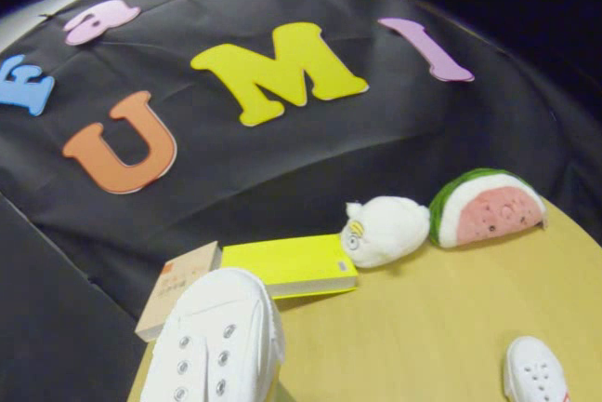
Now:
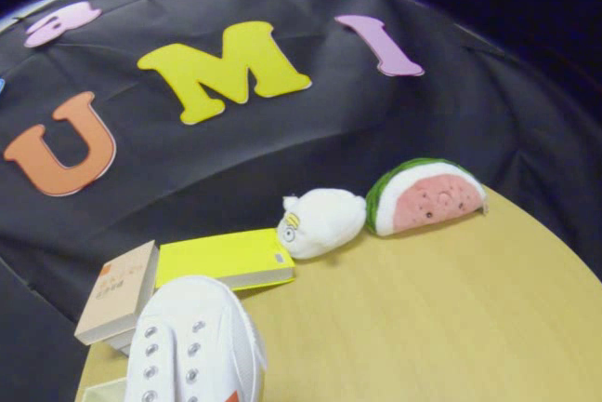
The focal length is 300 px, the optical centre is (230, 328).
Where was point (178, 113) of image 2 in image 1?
[237, 115]
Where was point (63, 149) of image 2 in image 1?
[123, 147]
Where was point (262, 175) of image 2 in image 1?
[324, 180]
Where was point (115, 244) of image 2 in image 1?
[178, 243]
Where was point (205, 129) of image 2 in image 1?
[265, 132]
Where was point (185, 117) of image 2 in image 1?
[244, 119]
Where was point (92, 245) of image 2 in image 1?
[154, 243]
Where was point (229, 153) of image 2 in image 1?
[292, 156]
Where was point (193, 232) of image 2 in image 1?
[257, 234]
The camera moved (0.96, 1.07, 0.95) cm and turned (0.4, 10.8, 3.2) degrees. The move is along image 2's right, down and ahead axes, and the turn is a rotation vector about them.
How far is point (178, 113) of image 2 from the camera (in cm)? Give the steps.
Same point in image 1: (237, 115)
Lens distortion: too large to triangulate
Depth by eye ≈ 55.7 cm
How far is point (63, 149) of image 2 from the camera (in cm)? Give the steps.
Same point in image 1: (123, 147)
Lens distortion: too large to triangulate
Depth by eye ≈ 58.6 cm
